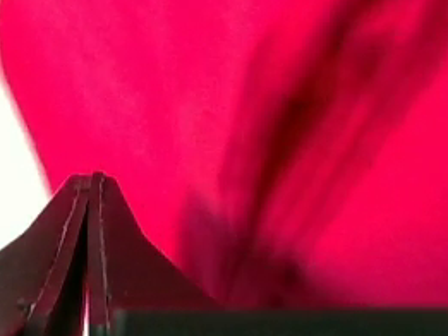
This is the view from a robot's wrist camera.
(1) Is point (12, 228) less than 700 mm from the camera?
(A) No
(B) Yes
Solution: (B)
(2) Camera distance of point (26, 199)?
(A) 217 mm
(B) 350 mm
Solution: (B)
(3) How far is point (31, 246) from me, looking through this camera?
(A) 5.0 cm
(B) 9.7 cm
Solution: (B)
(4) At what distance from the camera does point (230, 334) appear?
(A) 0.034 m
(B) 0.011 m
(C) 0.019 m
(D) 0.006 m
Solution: (A)
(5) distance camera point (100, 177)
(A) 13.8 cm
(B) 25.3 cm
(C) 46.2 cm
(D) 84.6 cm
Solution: (A)
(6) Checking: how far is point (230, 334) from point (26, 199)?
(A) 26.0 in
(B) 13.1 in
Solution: (B)
